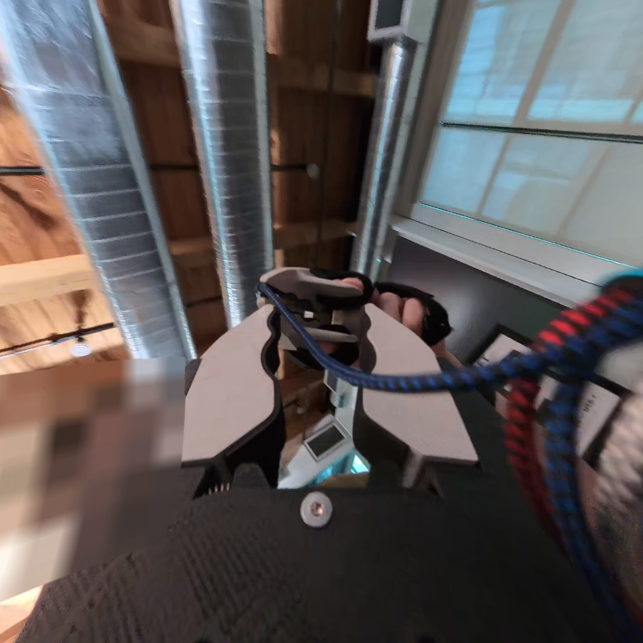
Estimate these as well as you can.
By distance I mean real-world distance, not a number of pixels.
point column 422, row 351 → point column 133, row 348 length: 7.8 feet
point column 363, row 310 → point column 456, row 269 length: 4.6 feet
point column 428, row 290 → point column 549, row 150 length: 5.7 feet
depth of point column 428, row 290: 5.0 feet
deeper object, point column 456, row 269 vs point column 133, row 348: point column 133, row 348
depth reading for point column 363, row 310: 0.4 feet
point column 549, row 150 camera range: 6.9 feet
